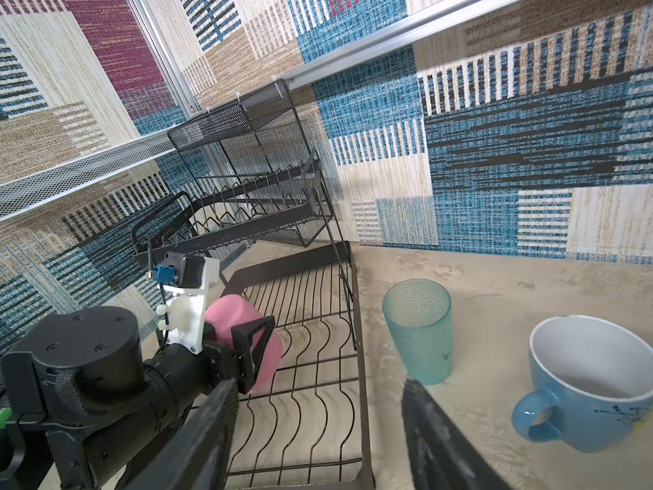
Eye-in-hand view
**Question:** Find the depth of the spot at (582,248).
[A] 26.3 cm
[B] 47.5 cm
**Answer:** [B] 47.5 cm

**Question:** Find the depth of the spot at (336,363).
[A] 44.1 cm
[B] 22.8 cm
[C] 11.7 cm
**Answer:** [A] 44.1 cm

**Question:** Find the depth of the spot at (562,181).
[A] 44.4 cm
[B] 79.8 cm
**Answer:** [A] 44.4 cm

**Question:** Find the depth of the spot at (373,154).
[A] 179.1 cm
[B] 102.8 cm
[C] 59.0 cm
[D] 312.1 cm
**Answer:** [C] 59.0 cm

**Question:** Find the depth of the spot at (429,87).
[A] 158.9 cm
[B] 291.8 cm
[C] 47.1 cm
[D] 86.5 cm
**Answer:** [C] 47.1 cm

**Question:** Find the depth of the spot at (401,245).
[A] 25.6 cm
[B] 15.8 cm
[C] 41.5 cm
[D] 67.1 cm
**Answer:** [D] 67.1 cm

